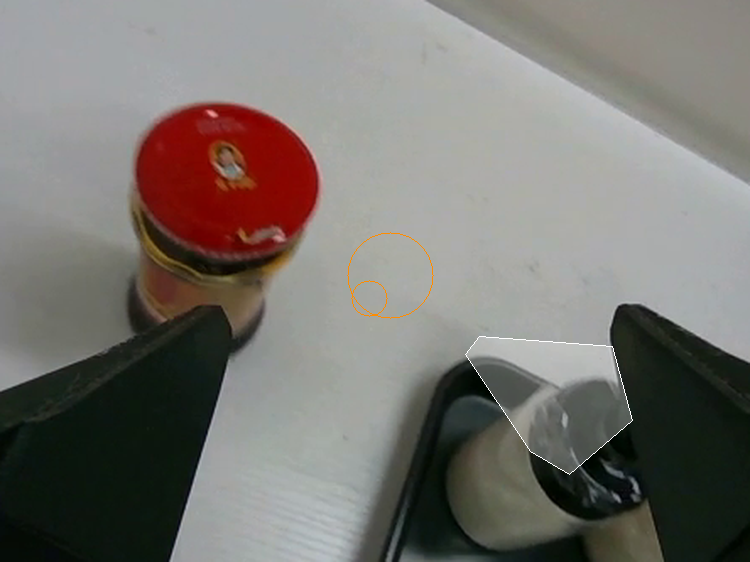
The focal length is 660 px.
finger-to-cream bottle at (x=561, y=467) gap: 0.153 m.
